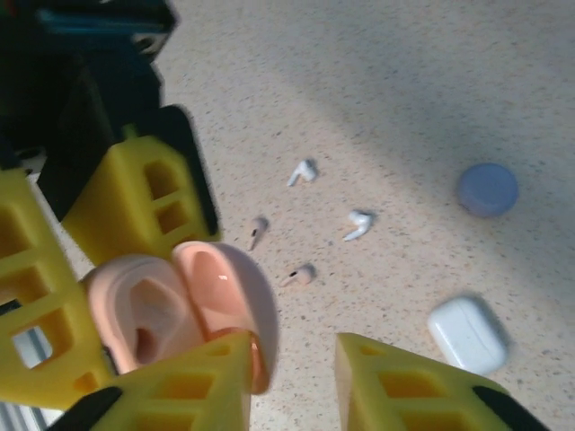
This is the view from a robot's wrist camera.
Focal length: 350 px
To center the gripper's aim on the open pale-pink charging case @ <144, 315>, which vertical direction in the camera picture? up
how far ahead of the gripper tips is the closed white rounded case @ <467, 333> along its axis 0.140m
Compute the depth of the open pale-pink charging case @ <144, 315> in camera coordinates. 0.085m
